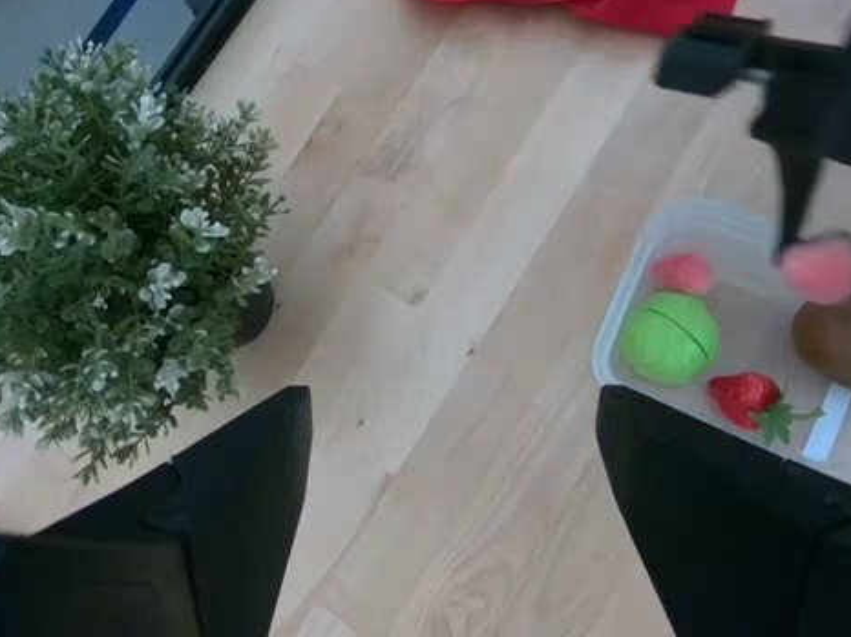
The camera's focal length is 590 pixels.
[request] If the picture stays fixed, which way must the frame move to put the green ball located at [669, 338] in the centre, right or left?
[reply] right
[request] If a marble started at the green ball located at [669, 338] and rolled straight toward the right edge of the photo, would it cross the photo's centre line?
[reply] no
